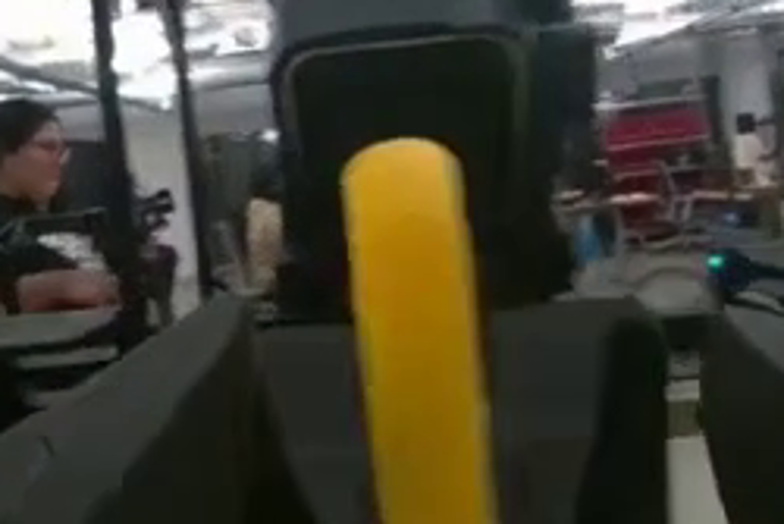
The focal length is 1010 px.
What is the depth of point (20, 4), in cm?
495.7
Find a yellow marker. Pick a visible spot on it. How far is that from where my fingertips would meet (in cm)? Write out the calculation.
Where the fingertips would meet: pixel (463, 365), depth: about 10.9 cm
Yellow marker: pixel (406, 180), depth: about 9.6 cm
Forward = object depth - fingertip depth = 9.6 - 10.9 = -1.3 cm
Right of the fingertips: about -0.7 cm
Down from the fingertips: about -2.0 cm
Distance = sqrt(forward^2 + right^2 + down^2) = sqrt((-1.3)^2 + (-0.7)^2 + (-2.0)^2) = 2.5 cm
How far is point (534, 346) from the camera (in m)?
0.18
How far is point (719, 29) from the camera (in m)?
5.17
